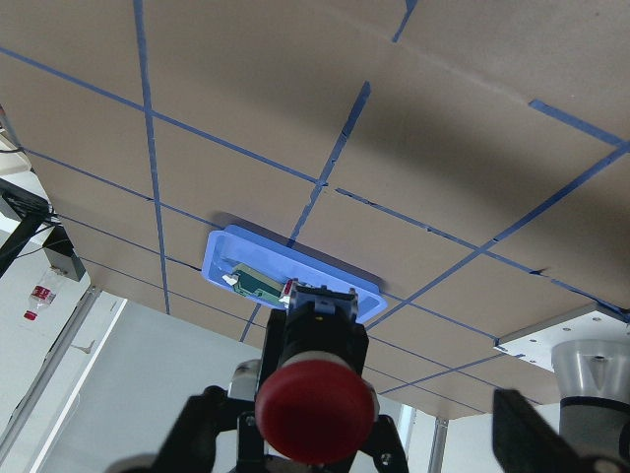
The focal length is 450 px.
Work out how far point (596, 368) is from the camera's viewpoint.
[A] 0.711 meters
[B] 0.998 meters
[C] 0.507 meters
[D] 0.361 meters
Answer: [A] 0.711 meters
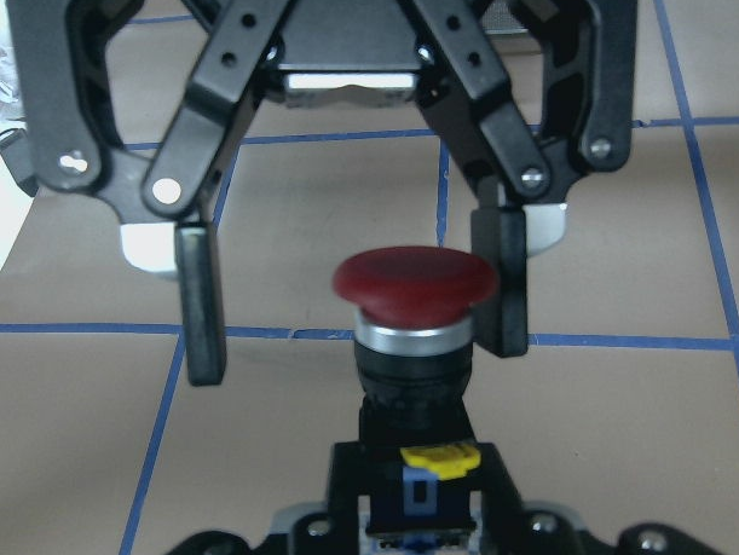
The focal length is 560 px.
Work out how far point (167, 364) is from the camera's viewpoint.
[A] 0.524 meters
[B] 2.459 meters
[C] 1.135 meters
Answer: [A] 0.524 meters
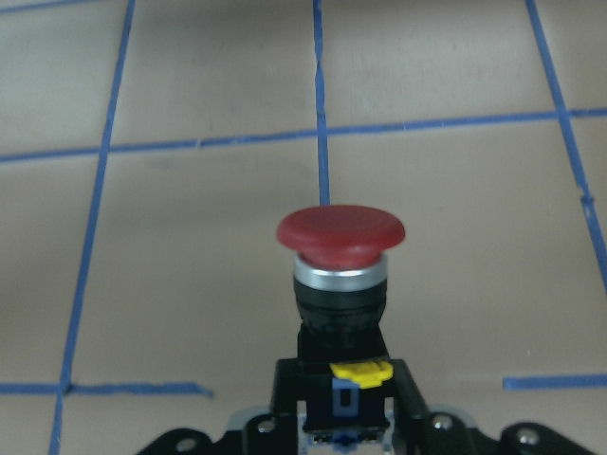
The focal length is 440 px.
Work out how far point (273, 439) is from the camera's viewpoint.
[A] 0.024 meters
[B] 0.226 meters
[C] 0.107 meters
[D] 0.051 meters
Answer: [C] 0.107 meters
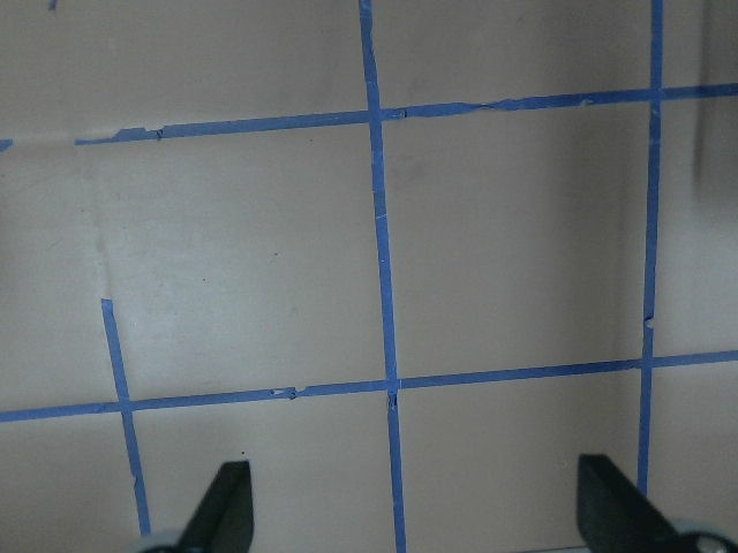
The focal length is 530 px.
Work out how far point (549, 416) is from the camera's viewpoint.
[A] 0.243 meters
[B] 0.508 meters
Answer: [B] 0.508 meters
